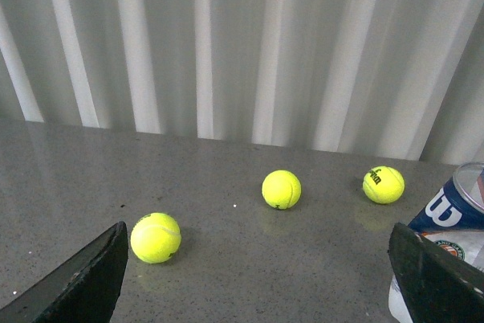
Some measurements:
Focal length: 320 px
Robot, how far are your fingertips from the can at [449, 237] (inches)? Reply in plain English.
Straight-line range from the fingertips to the can at [449, 237]: 11.7 inches.
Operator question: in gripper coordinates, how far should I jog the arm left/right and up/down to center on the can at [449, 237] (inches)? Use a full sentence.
In the tool frame, pointing the fingers straight at the can at [449, 237] calls for a shift of 8.2 inches right and 5.6 inches down.
